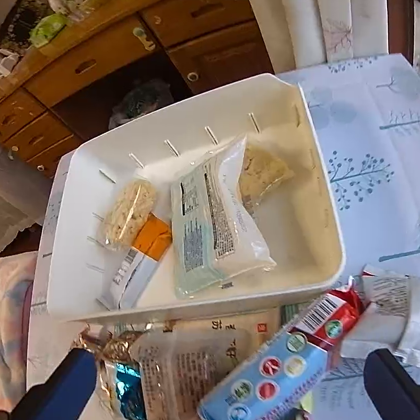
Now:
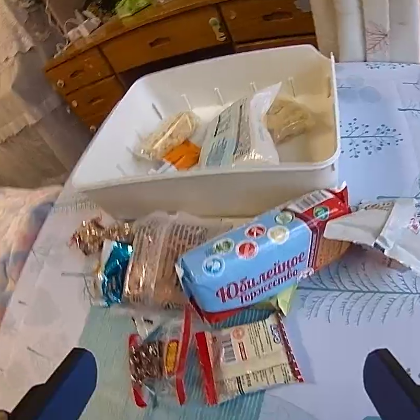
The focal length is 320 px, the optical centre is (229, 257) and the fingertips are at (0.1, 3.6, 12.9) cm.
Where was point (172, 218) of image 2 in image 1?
[172, 341]
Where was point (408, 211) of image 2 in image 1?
out of view
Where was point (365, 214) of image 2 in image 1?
[381, 322]
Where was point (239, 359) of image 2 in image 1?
out of view
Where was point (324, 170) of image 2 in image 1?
[330, 280]
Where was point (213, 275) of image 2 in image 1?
out of view
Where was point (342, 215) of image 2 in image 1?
[355, 324]
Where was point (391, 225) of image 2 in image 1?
[409, 336]
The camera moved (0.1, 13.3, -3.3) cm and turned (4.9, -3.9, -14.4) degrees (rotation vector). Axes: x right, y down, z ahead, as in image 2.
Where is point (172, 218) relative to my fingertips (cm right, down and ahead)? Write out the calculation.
Match in image 1: (172, 341)
Lens distortion: small
With the camera's turn undone = (172, 341) rotated by (-4.9, 3.9, 14.4) degrees = (170, 355)
Parallax in y = 355 - 218 = 137 px
Pixels from centre = 355 - 257 = 98 px
Depth = (focal length · move down - pixels from centre · move ahead) / parallax = (320 · 13.3 - 98 · (-3.3)) / 137 = (4256 - (-323.4)) / 137 = 4579.4 / 137 = 33.4 cm
Right of the camera = (x - centre x) · depth / focal length = (172 - 229) · 33.4 / 320 = -5.9 cm
Down from the camera = (y - centre y) · depth / focal length = (218 - 257) · 33.4 / 320 = -4.1 cm
From the fingertips = (right, down, depth) - fingertips = (-5.9, -4.1, 33.4) - (0.1, 3.6, 12.9) = (-6.0, -7.7, 20.5) cm
Would the fingertips close on that exact spot? no
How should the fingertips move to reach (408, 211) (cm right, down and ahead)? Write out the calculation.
Match in image 1: out of view, so can't triangulate
Depth ≈ 22.2 cm
Right of the camera ≈ 14.1 cm
Down from the camera ≈ -3.6 cm
From the fingertips = (right, down, depth) - fingertips = (14.1, -3.6, 22.2) - (0.1, 3.6, 12.9) = (14.0, -7.2, 9.3) cm
Would the fingertips close on that exact spot? no
